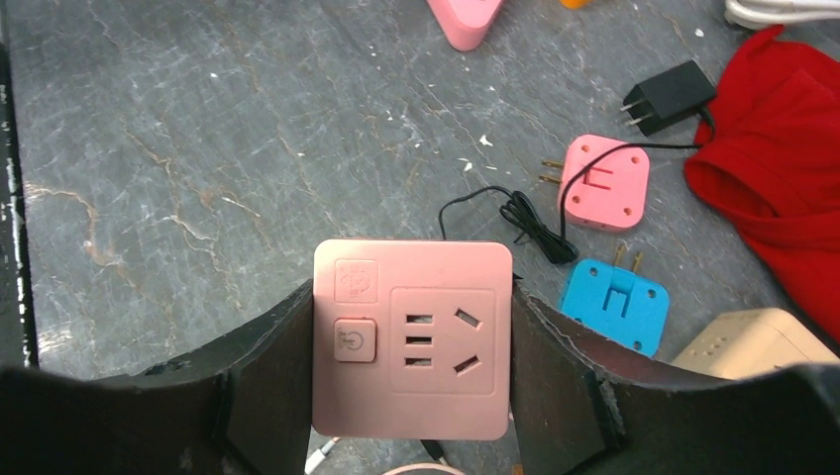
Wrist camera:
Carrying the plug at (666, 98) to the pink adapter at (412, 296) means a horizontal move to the left in the frame.
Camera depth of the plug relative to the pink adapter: farther.
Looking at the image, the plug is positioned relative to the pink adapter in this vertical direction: up.
